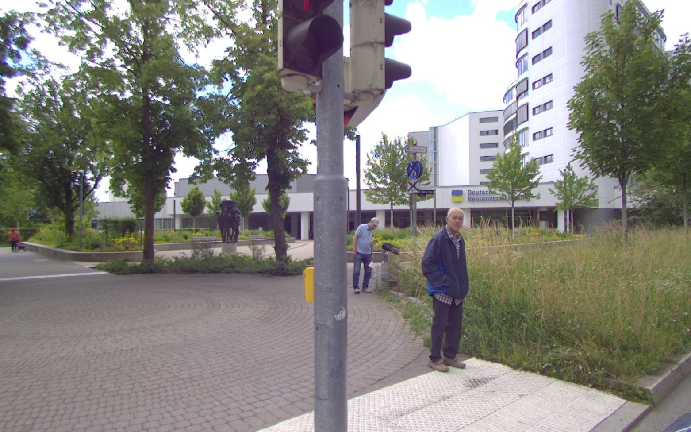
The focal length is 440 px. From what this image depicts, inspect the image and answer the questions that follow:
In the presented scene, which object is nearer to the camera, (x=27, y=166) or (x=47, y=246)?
(x=27, y=166)

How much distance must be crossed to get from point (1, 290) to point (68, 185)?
17655 mm

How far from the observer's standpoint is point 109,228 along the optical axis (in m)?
20.9

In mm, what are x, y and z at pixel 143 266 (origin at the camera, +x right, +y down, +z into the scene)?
(-6540, 1570, 13708)

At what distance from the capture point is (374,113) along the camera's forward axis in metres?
3.00

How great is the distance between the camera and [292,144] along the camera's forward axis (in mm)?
14821

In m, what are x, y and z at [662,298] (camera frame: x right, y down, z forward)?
(4.11, 1.05, 6.05)

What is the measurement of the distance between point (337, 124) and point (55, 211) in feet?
105

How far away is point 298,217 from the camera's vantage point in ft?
218

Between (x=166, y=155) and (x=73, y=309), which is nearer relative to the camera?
(x=73, y=309)

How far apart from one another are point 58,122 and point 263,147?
14413 millimetres

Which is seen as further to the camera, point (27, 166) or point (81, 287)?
point (27, 166)

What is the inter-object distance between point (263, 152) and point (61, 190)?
1602 cm

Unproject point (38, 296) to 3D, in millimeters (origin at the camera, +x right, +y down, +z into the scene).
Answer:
(-6638, 1671, 8972)

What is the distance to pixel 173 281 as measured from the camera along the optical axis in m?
11.6

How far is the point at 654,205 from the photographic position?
2680cm

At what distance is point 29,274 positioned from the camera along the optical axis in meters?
13.0

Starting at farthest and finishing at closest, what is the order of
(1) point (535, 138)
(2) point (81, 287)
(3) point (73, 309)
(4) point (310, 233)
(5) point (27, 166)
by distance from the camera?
(1) point (535, 138) > (4) point (310, 233) > (5) point (27, 166) > (2) point (81, 287) > (3) point (73, 309)

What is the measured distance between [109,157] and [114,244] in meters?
4.77

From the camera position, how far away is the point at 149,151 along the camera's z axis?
1596 centimetres

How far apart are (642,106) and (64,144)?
976 inches

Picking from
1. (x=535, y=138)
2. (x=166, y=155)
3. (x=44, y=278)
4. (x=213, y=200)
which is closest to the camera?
(x=44, y=278)

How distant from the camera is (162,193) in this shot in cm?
1758
